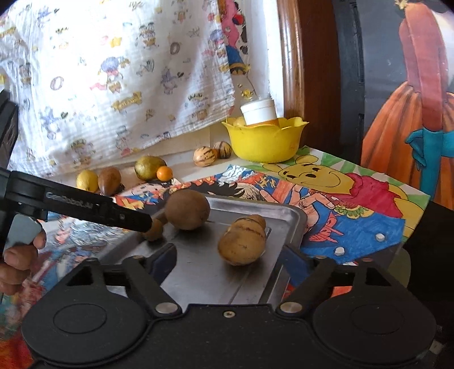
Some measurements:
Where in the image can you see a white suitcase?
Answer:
white suitcase not found
What depth does the camera see the large brown fruit at column 187, row 209 at? Say it as you would aloud.
Answer:
twenty-six centimetres
